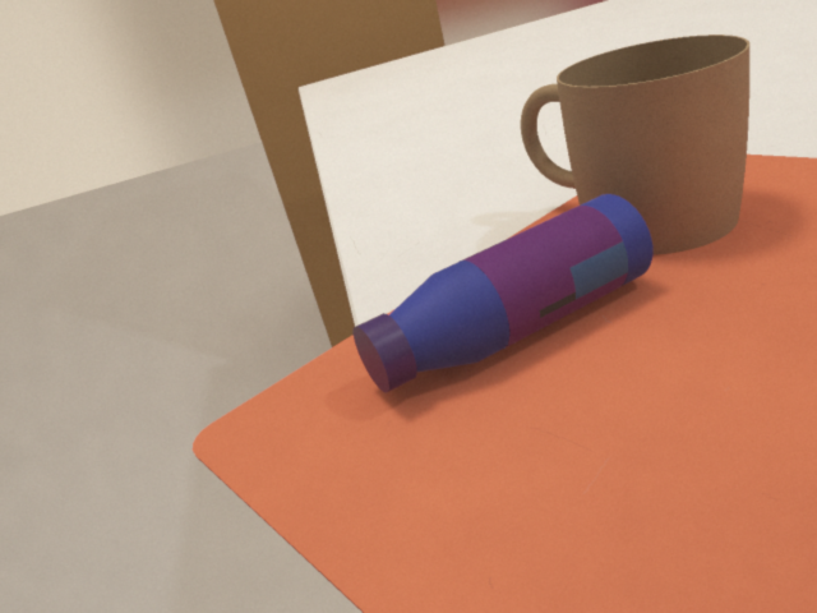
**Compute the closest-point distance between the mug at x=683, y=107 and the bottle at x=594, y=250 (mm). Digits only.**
13

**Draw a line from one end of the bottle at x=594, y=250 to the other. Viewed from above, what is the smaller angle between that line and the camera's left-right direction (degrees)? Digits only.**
29

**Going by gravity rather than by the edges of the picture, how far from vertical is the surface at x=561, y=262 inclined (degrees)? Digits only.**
35

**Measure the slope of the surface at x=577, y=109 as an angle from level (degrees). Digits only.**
89

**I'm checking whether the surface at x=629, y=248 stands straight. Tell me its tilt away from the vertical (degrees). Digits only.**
13

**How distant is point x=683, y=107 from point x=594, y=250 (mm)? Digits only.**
77

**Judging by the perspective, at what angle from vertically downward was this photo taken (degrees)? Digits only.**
63

